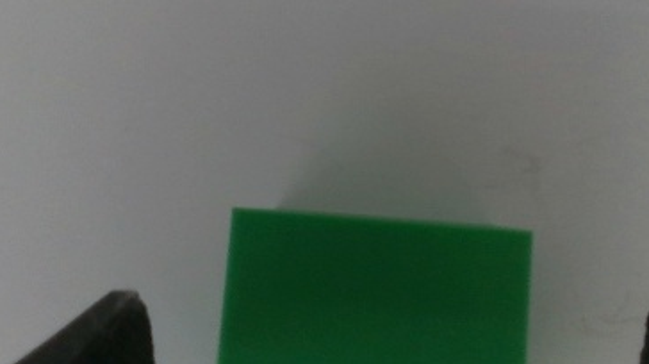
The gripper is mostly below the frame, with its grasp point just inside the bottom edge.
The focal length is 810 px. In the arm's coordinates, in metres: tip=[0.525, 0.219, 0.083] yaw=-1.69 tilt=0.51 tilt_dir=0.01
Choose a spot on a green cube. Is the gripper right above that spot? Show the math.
Green cube: at (377, 332)
Spot straight below the gripper: (400, 334)
Error right in the image ~ -0.004 m
Error up in the image ~ 0.001 m
Image right, in the arm's axes = (cos(yaw), sin(yaw)) = (cos(-1.69), sin(-1.69)) = (-0.119, -0.993)
Image up, in the arm's axes = (-sin(yaw), cos(yaw)) = (0.993, -0.119)
Move = error right * image right + error up * image up = -0.004 * (-0.119, -0.993) + 0.001 * (0.993, -0.119) = (0.001, 0.004) m
New position = tip + move = (0.525, 0.219) + (0.001, 0.004) = (0.526, 0.223) m
Length of the move = sqrt(0.001**2 + 0.004**2) = 0.004 m
Lined up (within 0.02 m)? 0.004 < 0.02, so yes
